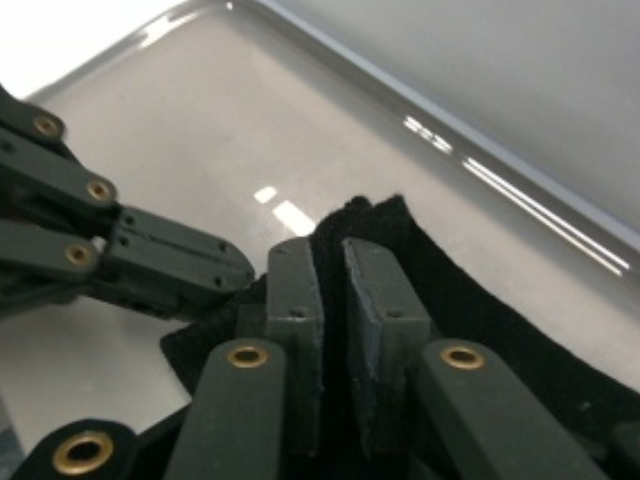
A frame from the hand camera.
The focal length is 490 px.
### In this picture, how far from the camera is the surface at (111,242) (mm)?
121 mm

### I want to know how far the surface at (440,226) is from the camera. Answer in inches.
6.4 in

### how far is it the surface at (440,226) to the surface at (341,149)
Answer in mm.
48 mm

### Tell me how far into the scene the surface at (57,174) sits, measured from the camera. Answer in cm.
12.0 cm

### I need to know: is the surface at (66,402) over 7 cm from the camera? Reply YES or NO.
YES

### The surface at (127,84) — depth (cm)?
21.9 cm

